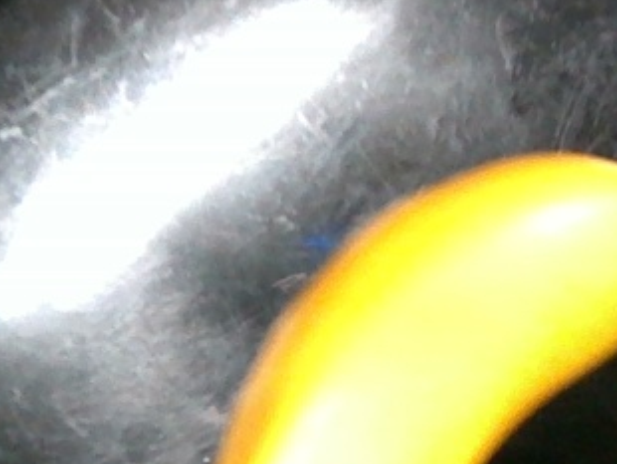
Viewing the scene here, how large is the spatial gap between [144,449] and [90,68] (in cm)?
7.2

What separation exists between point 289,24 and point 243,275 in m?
0.05

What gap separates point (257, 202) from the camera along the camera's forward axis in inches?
5.76

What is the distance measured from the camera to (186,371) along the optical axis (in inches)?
5.81

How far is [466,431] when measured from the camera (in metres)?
0.11

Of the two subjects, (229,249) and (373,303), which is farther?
(229,249)

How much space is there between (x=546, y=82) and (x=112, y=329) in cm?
9.4

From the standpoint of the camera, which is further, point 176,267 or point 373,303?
point 176,267

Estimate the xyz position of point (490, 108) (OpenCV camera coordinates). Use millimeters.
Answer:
(34, -23, 145)

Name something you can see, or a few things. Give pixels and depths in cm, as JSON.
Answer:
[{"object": "banana", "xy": [418, 421], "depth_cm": 10.5}]

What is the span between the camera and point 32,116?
148mm

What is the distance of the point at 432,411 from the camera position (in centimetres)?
10.5

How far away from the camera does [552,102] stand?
14.4 centimetres

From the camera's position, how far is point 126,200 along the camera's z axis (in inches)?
5.80

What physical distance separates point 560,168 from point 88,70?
3.43 inches

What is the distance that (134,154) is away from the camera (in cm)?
14.7

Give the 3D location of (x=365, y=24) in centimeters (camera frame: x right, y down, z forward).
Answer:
(1.1, -3.8, 14.5)
